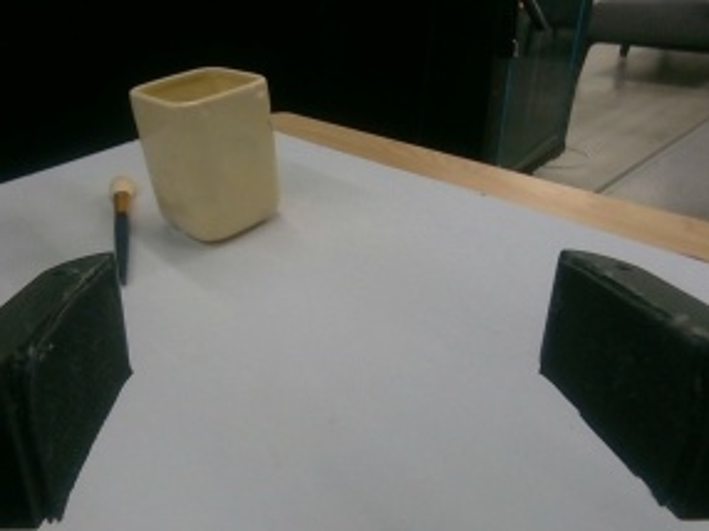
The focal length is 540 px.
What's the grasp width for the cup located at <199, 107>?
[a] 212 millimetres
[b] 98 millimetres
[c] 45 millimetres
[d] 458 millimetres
b

